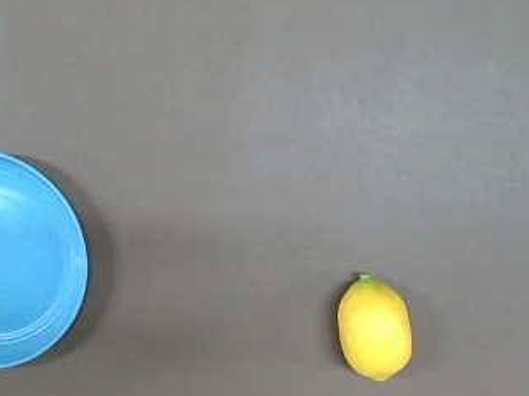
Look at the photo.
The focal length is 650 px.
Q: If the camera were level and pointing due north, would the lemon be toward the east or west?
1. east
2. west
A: 1.
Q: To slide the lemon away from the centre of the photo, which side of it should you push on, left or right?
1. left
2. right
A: 1.
